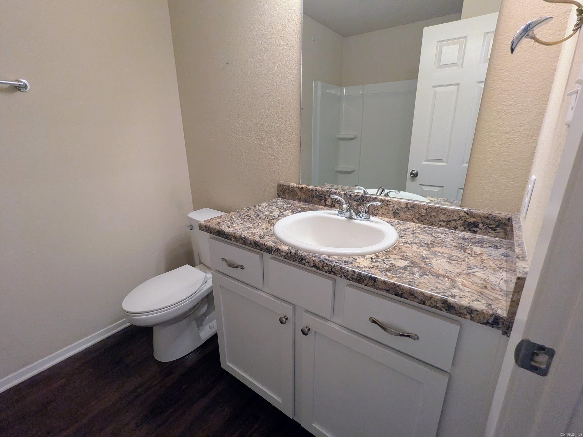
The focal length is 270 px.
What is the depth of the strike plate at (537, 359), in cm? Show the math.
Opposite edges: (514, 349), (551, 363)
Physical size ≈ 6.6 cm
Size in pixels = √((551 - 514)² + (363 - 349)²) = 40 px
Distance = focal length · physical size / size in pixels = 270 · 6.6 / 40 = 44.5 cm
